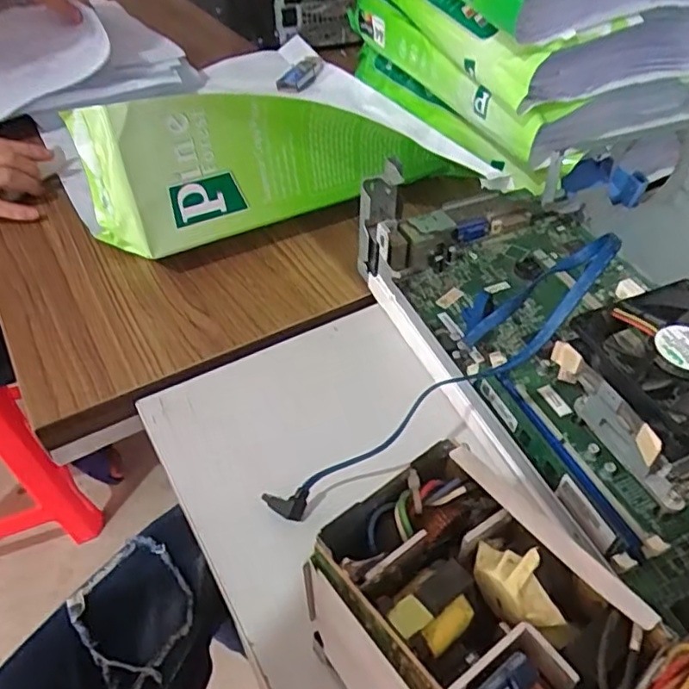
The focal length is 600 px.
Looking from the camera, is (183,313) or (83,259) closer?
(183,313)

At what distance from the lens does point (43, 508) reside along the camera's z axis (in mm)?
1073

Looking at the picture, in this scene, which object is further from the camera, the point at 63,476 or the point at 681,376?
the point at 63,476

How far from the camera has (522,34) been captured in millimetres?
479

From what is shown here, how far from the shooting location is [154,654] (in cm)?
49.8

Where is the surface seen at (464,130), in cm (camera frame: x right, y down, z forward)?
(12.8, -22.8, 63.8)

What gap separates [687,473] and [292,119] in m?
0.374

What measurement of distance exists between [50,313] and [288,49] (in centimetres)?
60.9

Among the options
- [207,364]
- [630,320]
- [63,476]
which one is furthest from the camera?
[63,476]

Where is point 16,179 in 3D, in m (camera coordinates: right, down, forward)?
(-0.310, -0.156, 0.568)

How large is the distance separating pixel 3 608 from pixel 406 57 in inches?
44.10

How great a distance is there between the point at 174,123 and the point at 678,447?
39.1cm

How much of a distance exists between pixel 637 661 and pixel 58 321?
1.448 feet

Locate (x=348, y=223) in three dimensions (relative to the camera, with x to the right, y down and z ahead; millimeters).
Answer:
(4, -114, 564)

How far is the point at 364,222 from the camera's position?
47.4cm

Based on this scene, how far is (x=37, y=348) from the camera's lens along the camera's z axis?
17.72 inches

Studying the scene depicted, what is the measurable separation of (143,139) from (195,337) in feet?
0.488

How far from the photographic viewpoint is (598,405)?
35.5cm

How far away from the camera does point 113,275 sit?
0.507m

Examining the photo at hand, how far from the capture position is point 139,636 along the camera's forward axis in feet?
1.641

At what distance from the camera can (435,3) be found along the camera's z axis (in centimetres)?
58.9

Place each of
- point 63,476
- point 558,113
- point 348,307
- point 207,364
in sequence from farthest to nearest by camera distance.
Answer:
point 63,476, point 558,113, point 348,307, point 207,364

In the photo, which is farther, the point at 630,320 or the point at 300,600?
the point at 630,320
